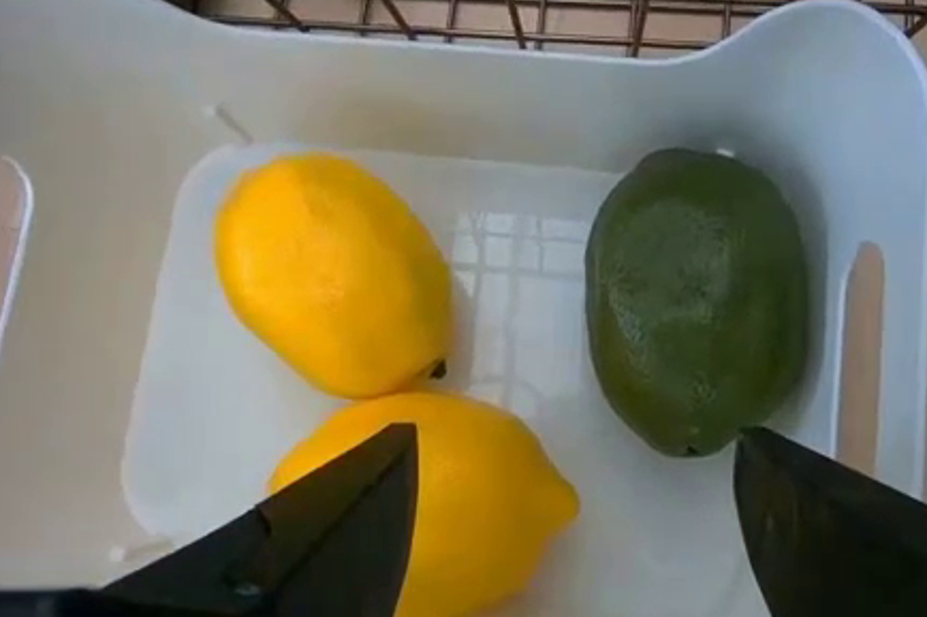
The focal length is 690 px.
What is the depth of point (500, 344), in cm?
19.7
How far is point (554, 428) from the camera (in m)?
0.192
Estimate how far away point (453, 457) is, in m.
0.149
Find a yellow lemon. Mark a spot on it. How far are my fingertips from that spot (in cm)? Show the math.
Where the fingertips would meet: at (585, 449), depth ≈ 11.0 cm
Yellow lemon: at (332, 267), depth ≈ 15.7 cm
Forward = object depth - fingertip depth = 15.7 - 11.0 = 4.7 cm
Right of the fingertips ≈ -5.3 cm
Down from the fingertips ≈ -3.3 cm
Distance = √(forward² + right² + down²) = √(4.7² + (-5.3)² + (-3.3)²) = 7.8 cm
